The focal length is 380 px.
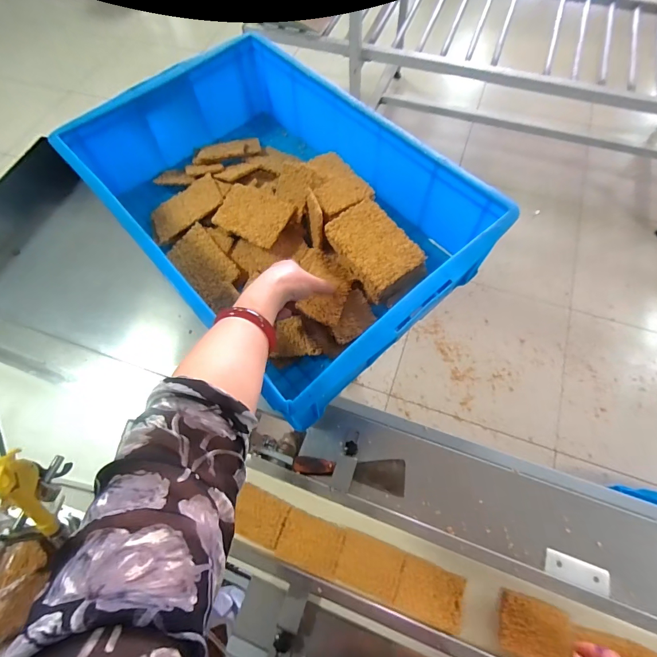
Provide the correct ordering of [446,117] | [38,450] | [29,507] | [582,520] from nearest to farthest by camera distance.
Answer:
1. [29,507]
2. [582,520]
3. [38,450]
4. [446,117]

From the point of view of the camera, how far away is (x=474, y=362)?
141.3 centimetres

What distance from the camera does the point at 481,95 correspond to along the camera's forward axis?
1.980 meters

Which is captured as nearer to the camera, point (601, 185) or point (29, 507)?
point (29, 507)

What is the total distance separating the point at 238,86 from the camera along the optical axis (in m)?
0.770

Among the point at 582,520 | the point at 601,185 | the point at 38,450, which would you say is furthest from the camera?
the point at 601,185

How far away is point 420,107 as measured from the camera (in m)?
1.938

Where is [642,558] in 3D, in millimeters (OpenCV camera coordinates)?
(444, 325, 531)

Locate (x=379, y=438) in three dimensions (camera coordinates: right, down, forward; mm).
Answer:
(86, 183, 627)

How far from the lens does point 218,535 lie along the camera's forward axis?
0.248m

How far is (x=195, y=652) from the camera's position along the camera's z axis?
0.185m

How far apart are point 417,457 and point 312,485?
0.572ft

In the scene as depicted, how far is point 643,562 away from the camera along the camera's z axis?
1.739 ft

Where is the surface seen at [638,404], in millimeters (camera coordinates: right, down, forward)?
(1099, 269, 1330)

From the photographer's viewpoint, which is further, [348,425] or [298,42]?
[298,42]

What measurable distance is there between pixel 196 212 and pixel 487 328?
1.190 m

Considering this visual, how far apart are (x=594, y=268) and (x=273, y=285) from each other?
1.619m

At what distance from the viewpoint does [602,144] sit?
1799mm

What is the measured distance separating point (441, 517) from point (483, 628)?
13.8 cm

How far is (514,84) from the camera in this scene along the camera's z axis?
1.435 metres

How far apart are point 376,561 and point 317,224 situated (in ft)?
1.658

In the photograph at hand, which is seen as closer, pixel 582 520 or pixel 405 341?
pixel 582 520

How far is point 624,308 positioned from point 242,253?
160.3 centimetres
